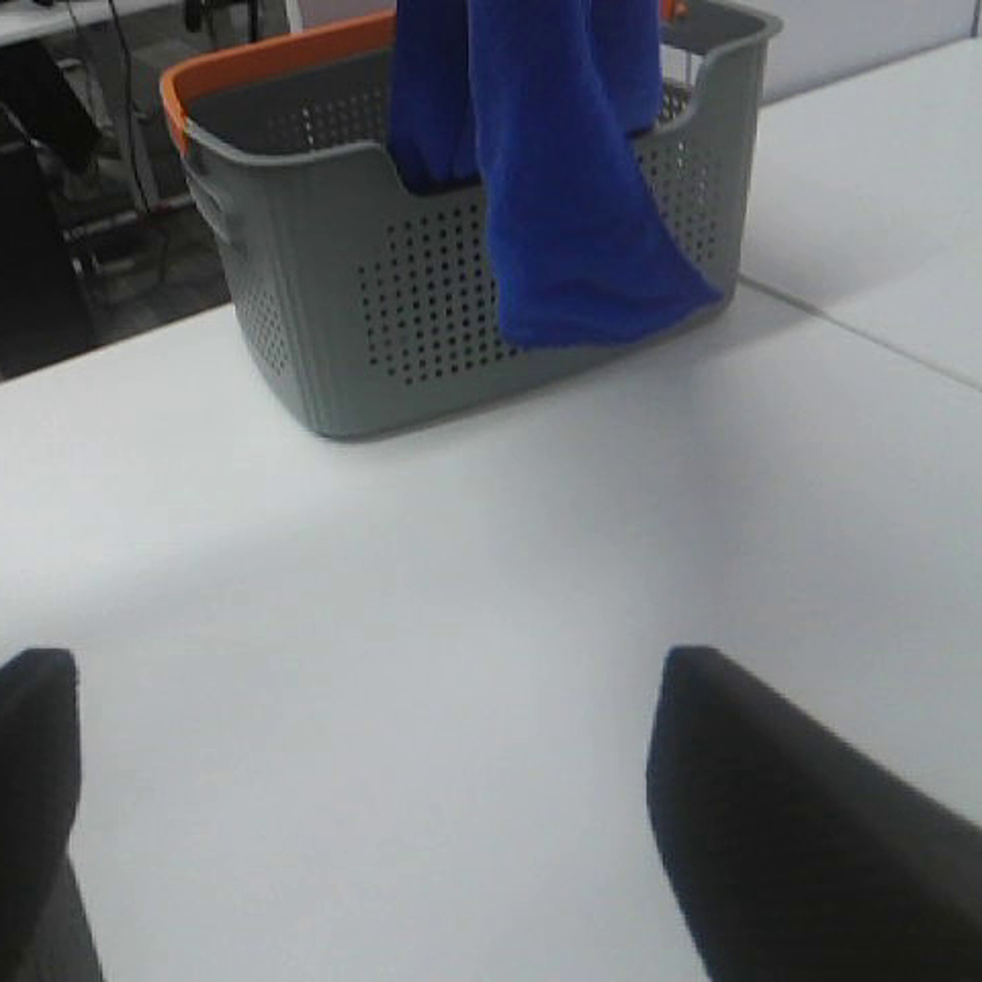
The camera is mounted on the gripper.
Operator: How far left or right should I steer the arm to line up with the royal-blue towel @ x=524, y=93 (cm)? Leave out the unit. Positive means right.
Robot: 7.0
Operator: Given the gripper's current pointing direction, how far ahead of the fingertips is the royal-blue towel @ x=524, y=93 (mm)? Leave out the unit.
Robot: 327
